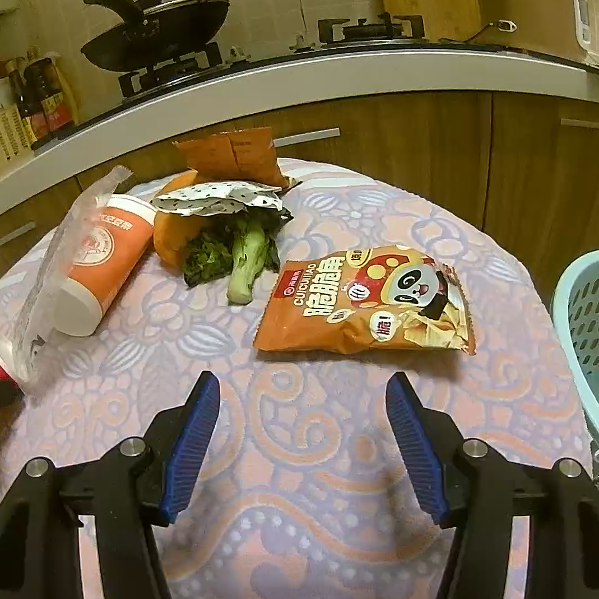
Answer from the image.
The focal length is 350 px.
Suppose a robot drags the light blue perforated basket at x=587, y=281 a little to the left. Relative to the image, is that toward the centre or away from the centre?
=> Toward the centre
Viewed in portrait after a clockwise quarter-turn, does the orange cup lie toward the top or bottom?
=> Top
